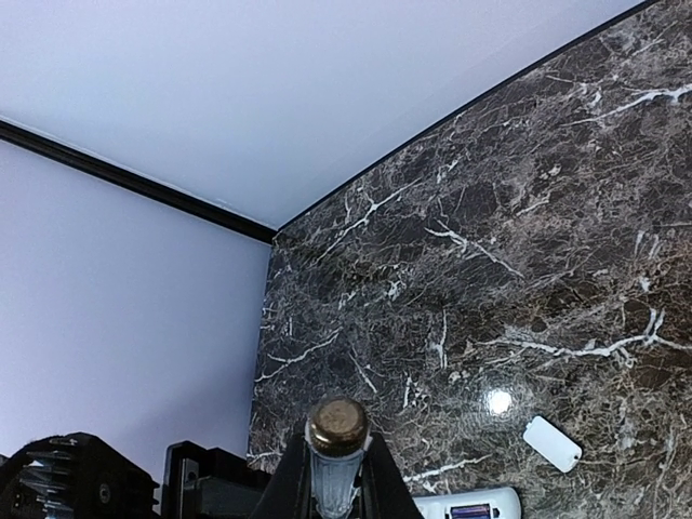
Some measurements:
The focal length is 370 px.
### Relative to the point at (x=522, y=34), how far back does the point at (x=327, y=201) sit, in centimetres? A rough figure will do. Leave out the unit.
35

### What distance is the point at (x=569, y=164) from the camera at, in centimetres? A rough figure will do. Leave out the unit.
34

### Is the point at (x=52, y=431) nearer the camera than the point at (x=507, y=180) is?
nope

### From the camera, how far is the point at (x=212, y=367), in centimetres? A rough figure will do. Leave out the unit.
75

